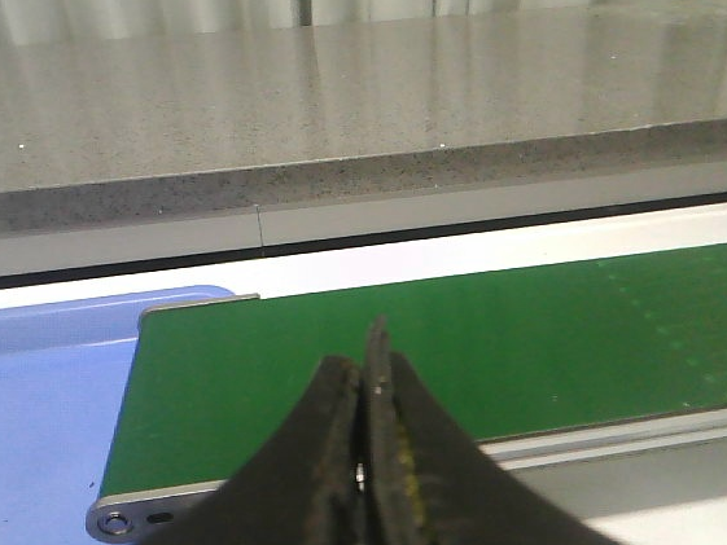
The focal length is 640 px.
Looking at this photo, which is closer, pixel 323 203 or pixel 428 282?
pixel 428 282

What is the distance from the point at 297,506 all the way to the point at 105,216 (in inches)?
21.10

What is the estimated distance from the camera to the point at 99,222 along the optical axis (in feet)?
1.81

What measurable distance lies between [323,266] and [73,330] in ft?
0.70

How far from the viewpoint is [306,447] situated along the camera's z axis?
80 mm

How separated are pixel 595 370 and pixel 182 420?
22.4 cm

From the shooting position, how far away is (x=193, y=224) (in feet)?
1.88

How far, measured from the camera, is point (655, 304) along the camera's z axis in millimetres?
407

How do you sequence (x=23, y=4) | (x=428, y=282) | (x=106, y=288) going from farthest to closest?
(x=23, y=4) > (x=106, y=288) > (x=428, y=282)

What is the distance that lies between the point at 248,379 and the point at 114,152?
331 mm

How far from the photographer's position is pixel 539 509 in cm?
6.5

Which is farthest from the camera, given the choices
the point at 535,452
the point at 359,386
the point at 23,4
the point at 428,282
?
the point at 23,4

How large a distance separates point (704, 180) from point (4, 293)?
0.66 meters

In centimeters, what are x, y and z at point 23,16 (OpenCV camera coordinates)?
(-52.6, -39.8, 98.5)

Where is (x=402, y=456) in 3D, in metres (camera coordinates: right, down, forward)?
(0.005, 0.022, 0.078)

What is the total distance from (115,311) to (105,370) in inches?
1.84

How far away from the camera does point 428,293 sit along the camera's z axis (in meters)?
0.43

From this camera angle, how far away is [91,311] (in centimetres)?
48.3

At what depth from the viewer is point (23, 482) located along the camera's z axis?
385mm

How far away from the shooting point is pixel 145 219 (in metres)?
0.56

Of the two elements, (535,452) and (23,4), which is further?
(23,4)

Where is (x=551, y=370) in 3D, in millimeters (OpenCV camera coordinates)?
(104, 54, 357)

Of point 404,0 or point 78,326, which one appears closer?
point 78,326
